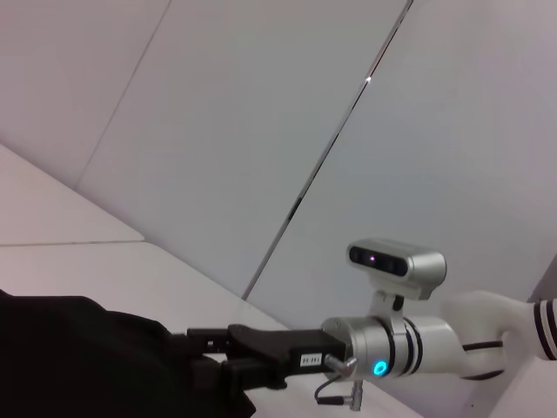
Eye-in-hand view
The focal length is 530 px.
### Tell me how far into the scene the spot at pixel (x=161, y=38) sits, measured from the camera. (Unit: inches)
36.0 in

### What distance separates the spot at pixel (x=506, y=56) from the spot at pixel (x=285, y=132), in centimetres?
34.2 cm

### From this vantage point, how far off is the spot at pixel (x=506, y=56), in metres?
0.777 m

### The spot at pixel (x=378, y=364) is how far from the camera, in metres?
0.475 m

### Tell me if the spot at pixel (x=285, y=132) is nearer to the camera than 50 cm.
nope

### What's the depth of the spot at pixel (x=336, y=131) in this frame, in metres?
0.844 m

